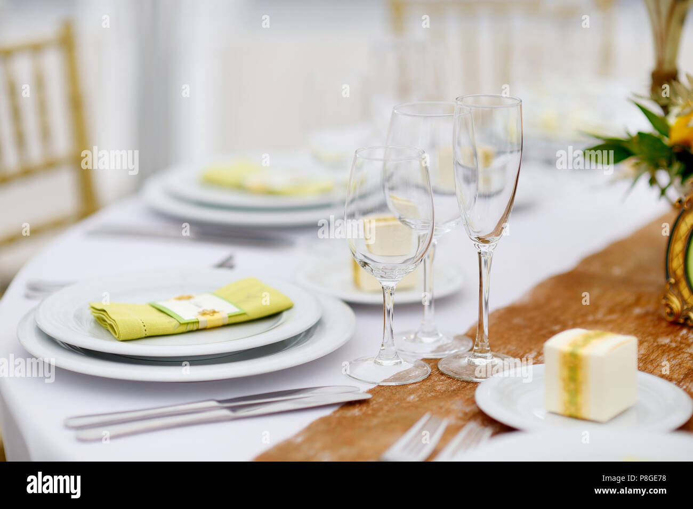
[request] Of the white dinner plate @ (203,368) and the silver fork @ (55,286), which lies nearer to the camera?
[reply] white dinner plate
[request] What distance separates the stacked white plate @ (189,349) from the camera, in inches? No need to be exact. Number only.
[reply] 36
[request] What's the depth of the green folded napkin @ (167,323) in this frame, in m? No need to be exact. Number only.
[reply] 0.96
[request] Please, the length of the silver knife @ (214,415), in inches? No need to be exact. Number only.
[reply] 8
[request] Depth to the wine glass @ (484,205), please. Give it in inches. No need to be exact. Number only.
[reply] 36
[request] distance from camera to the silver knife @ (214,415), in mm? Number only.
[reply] 849
